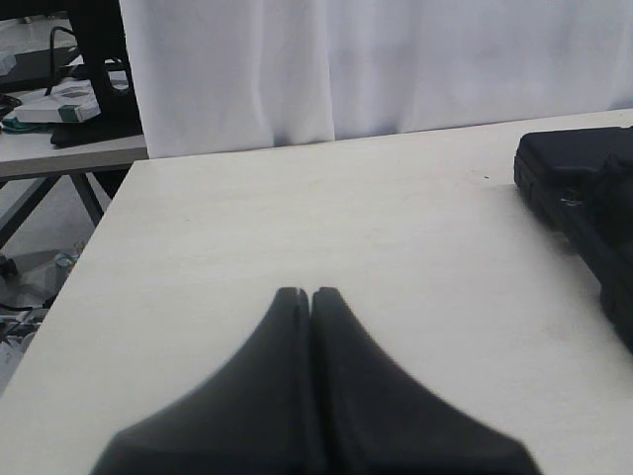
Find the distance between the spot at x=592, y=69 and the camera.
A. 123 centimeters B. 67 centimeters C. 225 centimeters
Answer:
B
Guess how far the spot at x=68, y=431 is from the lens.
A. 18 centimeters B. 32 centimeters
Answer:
B
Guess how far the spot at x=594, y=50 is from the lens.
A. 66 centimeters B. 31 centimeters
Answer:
A
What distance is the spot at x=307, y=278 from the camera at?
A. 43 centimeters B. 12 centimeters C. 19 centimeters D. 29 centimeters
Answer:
A
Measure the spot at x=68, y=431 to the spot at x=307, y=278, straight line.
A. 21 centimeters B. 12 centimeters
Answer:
A
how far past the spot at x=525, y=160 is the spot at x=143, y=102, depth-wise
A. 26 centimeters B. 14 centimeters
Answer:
B
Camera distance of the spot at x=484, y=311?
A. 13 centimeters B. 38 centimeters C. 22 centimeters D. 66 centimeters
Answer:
B
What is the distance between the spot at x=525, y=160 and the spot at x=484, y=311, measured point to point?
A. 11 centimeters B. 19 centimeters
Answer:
B
